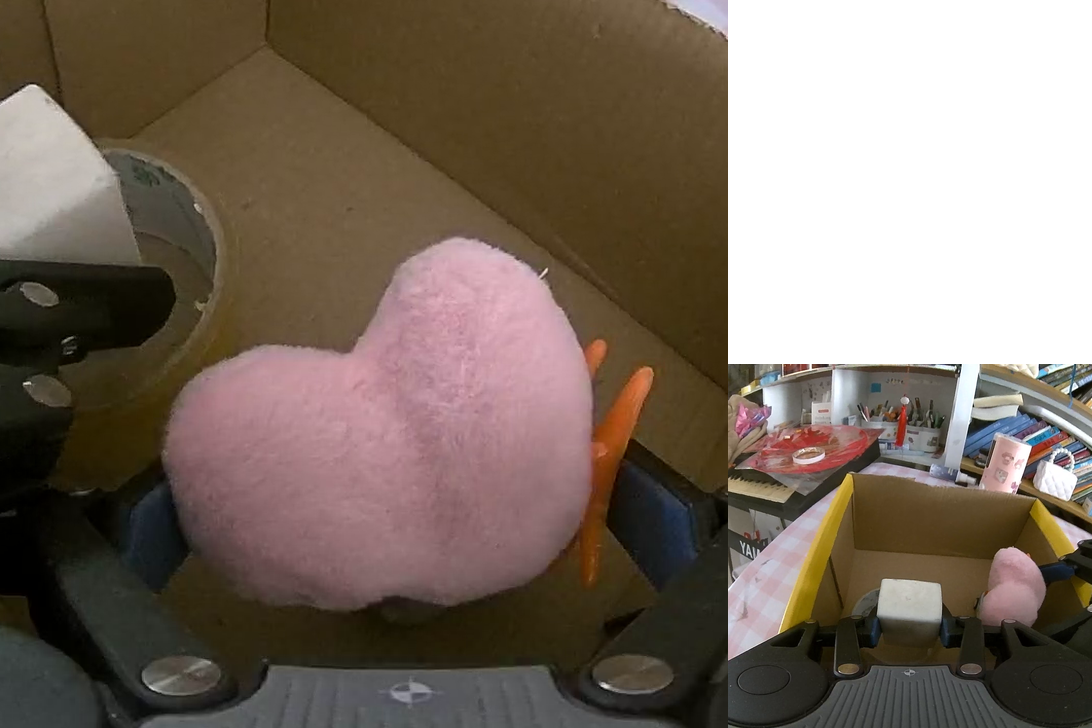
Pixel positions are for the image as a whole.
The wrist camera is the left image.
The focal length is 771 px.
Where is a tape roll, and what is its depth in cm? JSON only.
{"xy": [177, 246], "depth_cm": 22.0}
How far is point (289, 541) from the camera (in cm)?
10.2
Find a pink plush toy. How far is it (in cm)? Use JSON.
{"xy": [383, 461], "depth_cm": 10.5}
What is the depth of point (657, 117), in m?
0.201
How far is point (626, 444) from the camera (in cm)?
11.9
